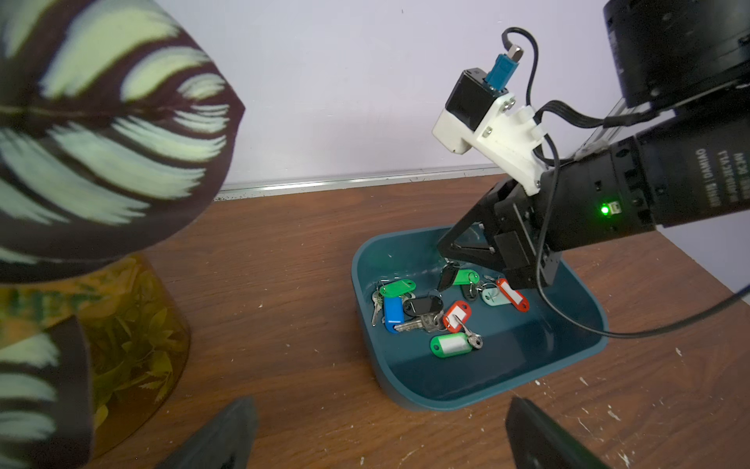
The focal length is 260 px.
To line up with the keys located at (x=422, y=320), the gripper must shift right.
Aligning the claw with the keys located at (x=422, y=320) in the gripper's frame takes 5 centimetres right and 11 centimetres down.
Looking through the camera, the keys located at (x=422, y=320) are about 30 centimetres away.
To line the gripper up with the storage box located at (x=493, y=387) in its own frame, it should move 9 centimetres right and 9 centimetres down.
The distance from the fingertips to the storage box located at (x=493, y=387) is 15 centimetres.
